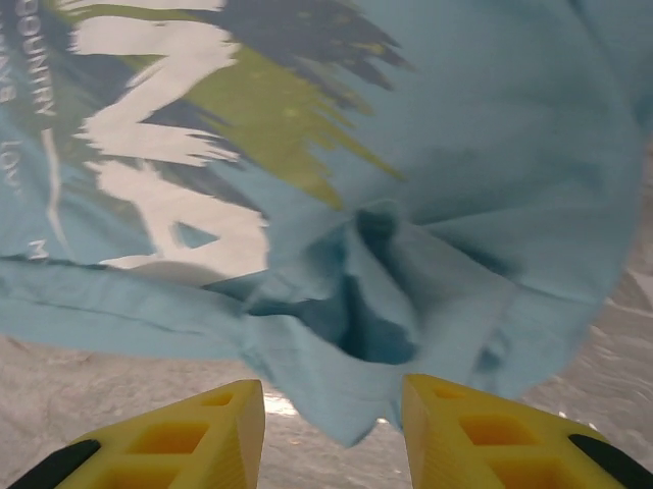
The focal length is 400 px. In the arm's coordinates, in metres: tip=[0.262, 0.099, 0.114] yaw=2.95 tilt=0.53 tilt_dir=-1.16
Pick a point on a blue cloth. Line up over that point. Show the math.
Blue cloth: pixel (343, 196)
Spot straight below the gripper: (397, 316)
Gap right in the picture ≈ -0.023 m
Gap up in the picture ≈ 0.058 m
Picture right, in the arm's axes = (cos(yaw), sin(yaw)) = (cos(2.95), sin(2.95)) = (-0.982, 0.190)
Picture up, in the arm's axes = (-sin(yaw), cos(yaw)) = (-0.190, -0.982)
Move = gap right × picture right + gap up × picture up = -0.023 × (-0.982, 0.190) + 0.058 × (-0.190, -0.982) = (0.012, -0.061) m
New position = tip + move = (0.262, 0.099) + (0.012, -0.061) = (0.274, 0.038) m
Distance to move = √(0.012² + (-0.061)²) = 0.062 m
Lined up already (within 0.02 m)? 0.062 ≥ 0.02, so no
